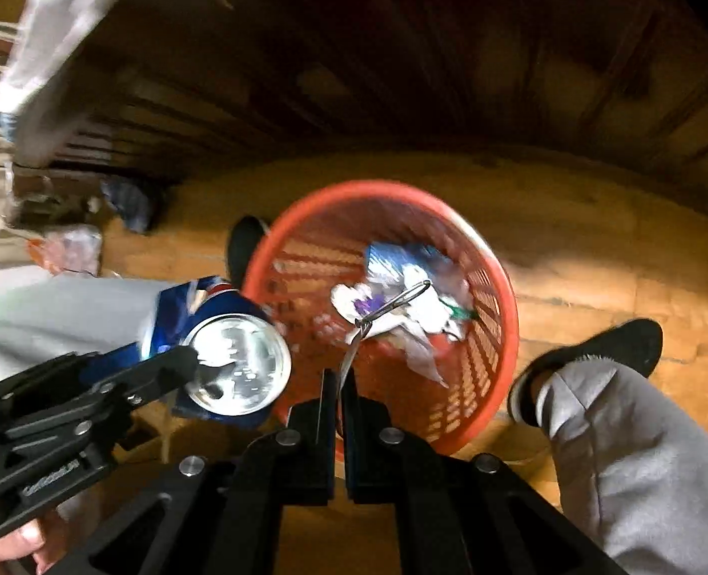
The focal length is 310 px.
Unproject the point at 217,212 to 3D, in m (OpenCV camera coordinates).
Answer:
(-0.302, -0.171, 0.628)

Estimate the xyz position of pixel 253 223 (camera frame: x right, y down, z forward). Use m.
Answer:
(-0.187, -0.122, 0.551)

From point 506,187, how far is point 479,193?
0.147 feet

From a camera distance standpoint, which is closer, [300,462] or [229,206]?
[300,462]

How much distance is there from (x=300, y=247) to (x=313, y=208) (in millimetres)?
60

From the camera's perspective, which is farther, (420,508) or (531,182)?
(531,182)

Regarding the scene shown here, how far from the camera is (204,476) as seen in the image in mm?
57

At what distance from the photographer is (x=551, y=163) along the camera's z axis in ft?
1.242

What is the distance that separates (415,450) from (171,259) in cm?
80.5

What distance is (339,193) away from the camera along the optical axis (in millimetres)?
314

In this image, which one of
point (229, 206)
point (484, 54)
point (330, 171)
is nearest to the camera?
point (484, 54)

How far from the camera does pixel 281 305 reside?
0.362 metres

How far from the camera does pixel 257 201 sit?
1.917 ft

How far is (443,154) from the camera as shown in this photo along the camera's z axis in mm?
438

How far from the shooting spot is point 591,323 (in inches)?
14.57

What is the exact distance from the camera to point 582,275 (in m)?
0.374

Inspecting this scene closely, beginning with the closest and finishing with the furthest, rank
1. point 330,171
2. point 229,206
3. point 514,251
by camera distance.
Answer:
point 514,251 → point 330,171 → point 229,206

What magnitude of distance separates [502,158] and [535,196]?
76 millimetres

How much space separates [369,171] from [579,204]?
0.347 m

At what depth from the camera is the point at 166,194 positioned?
0.695 metres

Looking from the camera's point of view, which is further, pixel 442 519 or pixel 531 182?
pixel 531 182

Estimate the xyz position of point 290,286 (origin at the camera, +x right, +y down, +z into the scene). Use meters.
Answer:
(-0.078, -0.001, 0.376)

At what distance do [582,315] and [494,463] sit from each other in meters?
0.444
